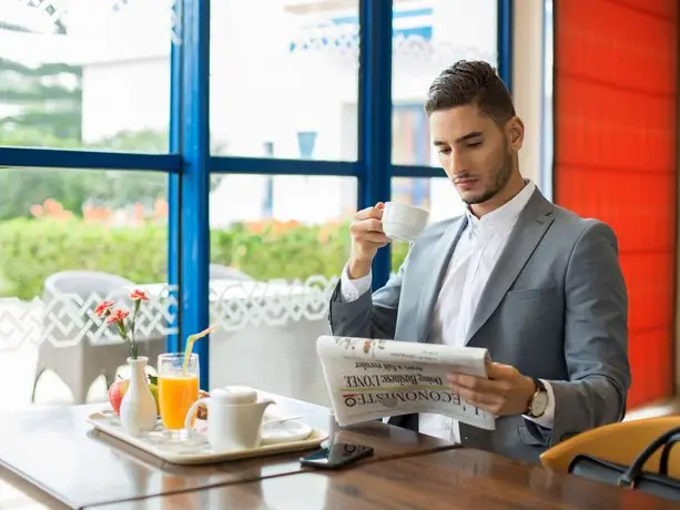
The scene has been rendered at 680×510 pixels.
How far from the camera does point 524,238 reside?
2.17 metres

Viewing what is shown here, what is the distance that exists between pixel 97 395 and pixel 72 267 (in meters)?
0.39

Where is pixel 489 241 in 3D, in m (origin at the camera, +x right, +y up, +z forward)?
(0.33, 0.03, 2.25)

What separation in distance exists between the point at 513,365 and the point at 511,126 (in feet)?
1.72

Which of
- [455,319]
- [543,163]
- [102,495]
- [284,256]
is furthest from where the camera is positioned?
[543,163]

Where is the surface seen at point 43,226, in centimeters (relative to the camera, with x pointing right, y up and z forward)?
(-81, 8, 277)

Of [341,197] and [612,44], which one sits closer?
[341,197]

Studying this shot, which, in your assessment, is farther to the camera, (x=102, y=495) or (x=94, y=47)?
(x=94, y=47)

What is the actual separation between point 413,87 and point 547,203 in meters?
1.67

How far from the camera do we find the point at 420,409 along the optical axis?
6.10 feet

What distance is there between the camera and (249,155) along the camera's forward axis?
10.6ft

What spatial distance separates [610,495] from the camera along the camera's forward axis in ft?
4.74

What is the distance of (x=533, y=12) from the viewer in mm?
4262

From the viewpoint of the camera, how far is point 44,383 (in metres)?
2.82

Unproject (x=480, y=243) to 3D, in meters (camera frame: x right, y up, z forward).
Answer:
(0.32, 0.03, 2.27)

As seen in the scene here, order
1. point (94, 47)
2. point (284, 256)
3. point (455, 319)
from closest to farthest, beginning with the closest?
1. point (455, 319)
2. point (94, 47)
3. point (284, 256)

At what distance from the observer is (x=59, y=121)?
2.81m

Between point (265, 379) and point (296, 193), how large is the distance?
2.08 ft

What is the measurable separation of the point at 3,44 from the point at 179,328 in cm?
96

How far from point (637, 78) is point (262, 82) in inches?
90.4

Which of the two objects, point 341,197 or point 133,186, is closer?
point 133,186

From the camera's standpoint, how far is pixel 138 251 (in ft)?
9.80

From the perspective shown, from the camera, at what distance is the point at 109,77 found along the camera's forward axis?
291 cm
